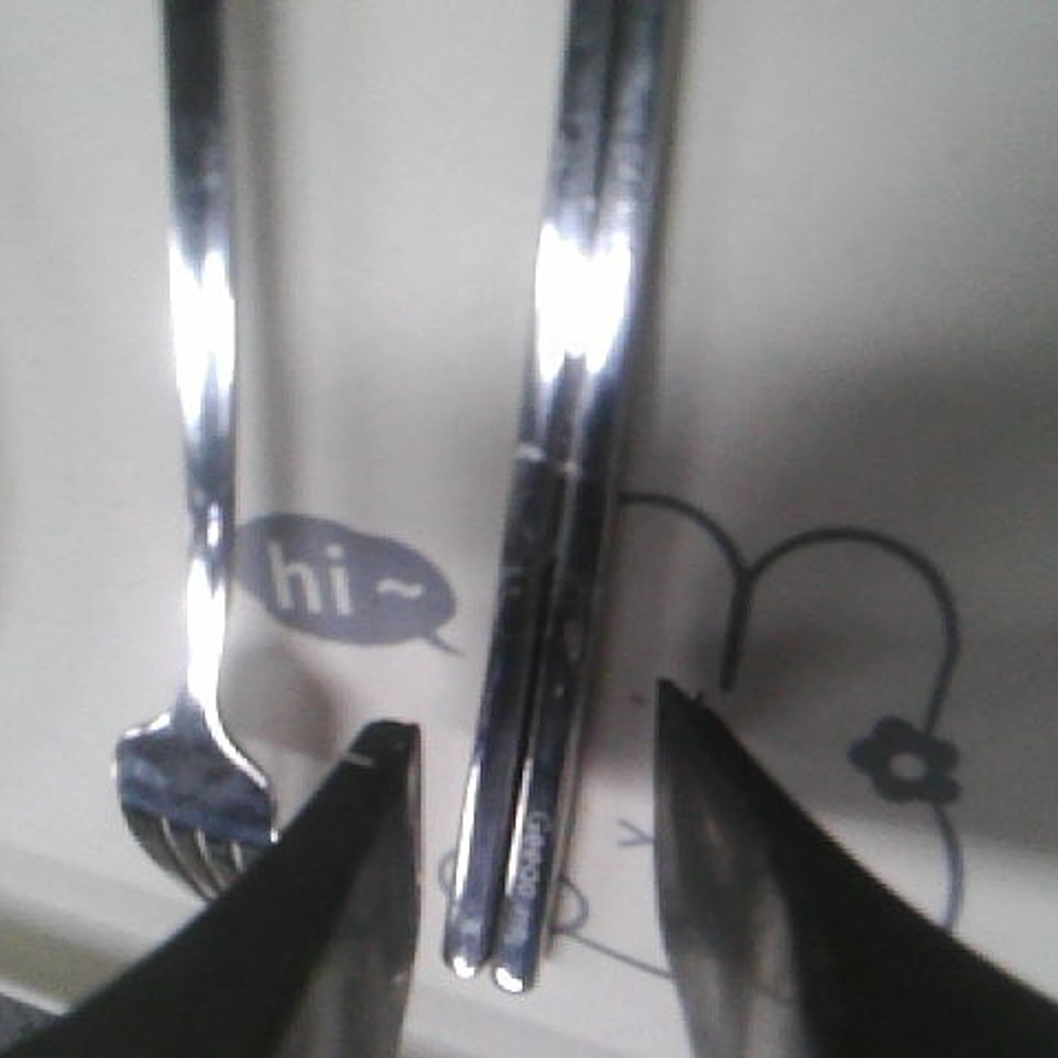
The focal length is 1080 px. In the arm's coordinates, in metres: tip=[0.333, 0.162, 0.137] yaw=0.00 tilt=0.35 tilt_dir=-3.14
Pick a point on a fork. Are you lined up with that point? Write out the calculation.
Fork: pixel (199, 441)
Where the gripper would land: (601, 710)
Gap right in the image: about -0.050 m
Gap up in the image: about 0.032 m
Image right, in the arm's axes = (cos(yaw), sin(yaw)) = (cos(0.00), sin(0.00)) = (1.000, 0.000)
Image up, in the arm's axes = (-sin(yaw), cos(yaw)) = (0.000, 1.000)
Move = gap right * image right + gap up * image up = -0.050 * (1.000, 0.000) + 0.032 * (0.000, 1.000) = (-0.050, 0.032) m
Target = tip + move = (0.333, 0.162) + (-0.050, 0.032) = (0.283, 0.194) m
Distance to move = sqrt((-0.050)^2 + 0.032^2) = 0.059 m
Lined up (within 0.02 m)? 0.059 >= 0.02, so no
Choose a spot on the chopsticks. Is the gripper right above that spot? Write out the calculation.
Chopsticks: pixel (563, 486)
Where the gripper would land: (601, 710)
Gap right in the image: about -0.004 m
Gap up in the image: about 0.029 m
Image right, in the arm's axes = (cos(yaw), sin(yaw)) = (cos(0.00), sin(0.00)) = (1.000, 0.000)
Image up, in the arm's axes = (-sin(yaw), cos(yaw)) = (0.000, 1.000)
Move = gap right * image right + gap up * image up = -0.004 * (1.000, 0.000) + 0.029 * (0.000, 1.000) = (-0.004, 0.029) m
Target = tip + move = (0.333, 0.162) + (-0.004, 0.029) = (0.329, 0.191) m
Distance to move = sqrt((-0.004)^2 + 0.029^2) = 0.029 m
Lined up (within 0.02 m)? 0.029 >= 0.02, so no
